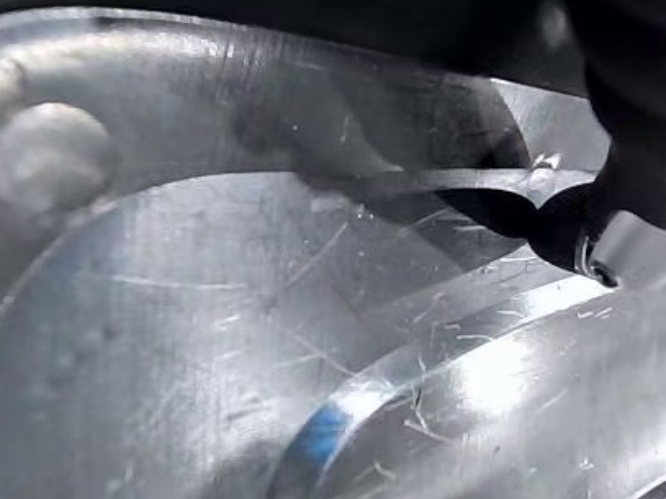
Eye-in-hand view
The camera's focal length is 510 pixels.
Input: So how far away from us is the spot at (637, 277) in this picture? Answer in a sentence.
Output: I'd estimate 9.1 centimeters.
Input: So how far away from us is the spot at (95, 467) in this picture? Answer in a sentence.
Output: I'd estimate 7.3 centimeters.
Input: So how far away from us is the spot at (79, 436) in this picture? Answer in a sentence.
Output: I'd estimate 7.2 centimeters.
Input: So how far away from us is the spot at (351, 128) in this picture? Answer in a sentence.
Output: I'd estimate 8.9 centimeters.
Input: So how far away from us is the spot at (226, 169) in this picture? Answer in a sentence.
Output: I'd estimate 8.0 centimeters.
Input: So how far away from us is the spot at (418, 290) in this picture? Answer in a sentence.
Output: I'd estimate 9.7 centimeters.
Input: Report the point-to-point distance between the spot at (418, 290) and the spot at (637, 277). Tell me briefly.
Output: approx 4.2 centimeters
